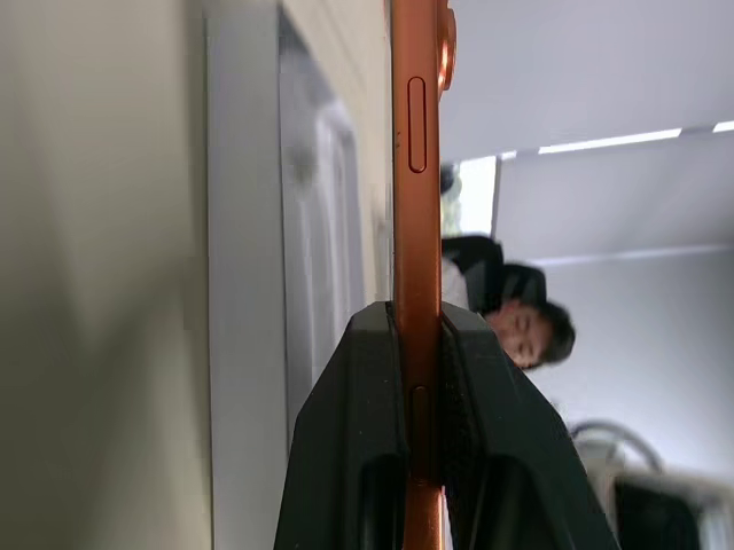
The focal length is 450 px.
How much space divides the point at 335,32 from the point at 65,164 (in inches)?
10.32

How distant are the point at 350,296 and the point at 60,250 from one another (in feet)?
0.63

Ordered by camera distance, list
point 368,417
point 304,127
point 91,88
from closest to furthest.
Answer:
point 368,417
point 91,88
point 304,127

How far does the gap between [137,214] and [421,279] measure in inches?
2.56

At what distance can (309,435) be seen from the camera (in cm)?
6.2

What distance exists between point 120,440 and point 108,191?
0.05 meters

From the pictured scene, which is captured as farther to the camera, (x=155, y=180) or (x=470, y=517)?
(x=155, y=180)

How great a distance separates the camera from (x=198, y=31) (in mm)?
133

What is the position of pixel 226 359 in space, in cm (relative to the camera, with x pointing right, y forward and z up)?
(-3.9, 12.5, -2.3)

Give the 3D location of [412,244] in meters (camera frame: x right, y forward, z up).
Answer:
(0.008, 0.084, 0.006)

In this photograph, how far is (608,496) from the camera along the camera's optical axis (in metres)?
0.18

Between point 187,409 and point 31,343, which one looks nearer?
point 31,343

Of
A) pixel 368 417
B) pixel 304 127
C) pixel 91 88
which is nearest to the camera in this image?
pixel 368 417

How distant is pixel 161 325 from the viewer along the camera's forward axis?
0.10m

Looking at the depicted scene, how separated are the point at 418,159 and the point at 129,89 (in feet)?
0.23

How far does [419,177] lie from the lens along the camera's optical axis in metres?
0.09

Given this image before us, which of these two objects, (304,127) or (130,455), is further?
(304,127)

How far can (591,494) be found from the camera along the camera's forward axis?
5.7 cm

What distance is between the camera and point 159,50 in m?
0.12

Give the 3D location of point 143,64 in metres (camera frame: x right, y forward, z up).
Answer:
(-0.054, 0.108, 0.051)

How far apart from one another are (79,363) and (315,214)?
5.91 inches

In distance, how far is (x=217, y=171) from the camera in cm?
13.3

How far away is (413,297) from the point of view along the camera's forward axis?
0.08m
